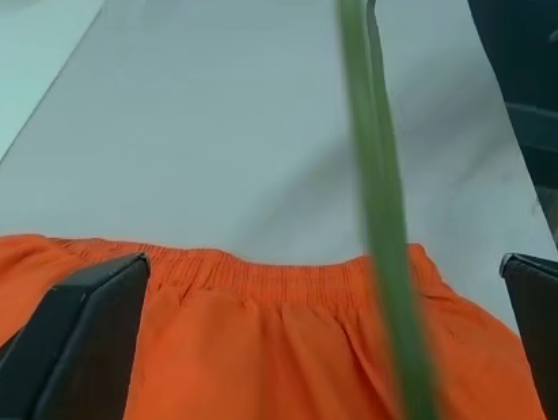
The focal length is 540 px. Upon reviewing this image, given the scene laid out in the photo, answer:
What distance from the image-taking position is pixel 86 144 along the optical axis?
0.430 meters

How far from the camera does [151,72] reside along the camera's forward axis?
0.507 meters

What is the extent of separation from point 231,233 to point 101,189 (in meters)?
0.110

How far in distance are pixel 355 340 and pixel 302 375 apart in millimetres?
32

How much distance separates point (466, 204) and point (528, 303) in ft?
0.891

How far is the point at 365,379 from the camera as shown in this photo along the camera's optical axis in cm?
24.6

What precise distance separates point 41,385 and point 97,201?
1.101 feet

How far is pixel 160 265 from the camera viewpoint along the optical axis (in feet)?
0.999

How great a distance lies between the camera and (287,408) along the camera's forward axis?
233 millimetres

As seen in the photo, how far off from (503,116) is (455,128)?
0.140 feet

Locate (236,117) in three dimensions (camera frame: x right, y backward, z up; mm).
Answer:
(-35, -443, 75)

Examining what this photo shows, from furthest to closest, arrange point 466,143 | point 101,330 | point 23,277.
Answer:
point 466,143
point 23,277
point 101,330

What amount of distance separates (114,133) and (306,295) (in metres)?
0.236

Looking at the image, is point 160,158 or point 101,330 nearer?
point 101,330

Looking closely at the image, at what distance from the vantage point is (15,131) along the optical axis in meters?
0.450

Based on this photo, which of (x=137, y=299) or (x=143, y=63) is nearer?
(x=137, y=299)

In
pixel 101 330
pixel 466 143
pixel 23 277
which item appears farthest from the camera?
pixel 466 143

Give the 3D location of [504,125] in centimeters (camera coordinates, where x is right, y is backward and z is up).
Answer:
(17.3, -41.8, 6.5)

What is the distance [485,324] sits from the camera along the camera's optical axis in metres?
0.261

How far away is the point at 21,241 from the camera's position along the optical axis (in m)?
0.310

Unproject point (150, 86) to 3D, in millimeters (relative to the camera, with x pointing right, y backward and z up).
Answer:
(-116, -488, 111)

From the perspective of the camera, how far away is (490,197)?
0.361 m
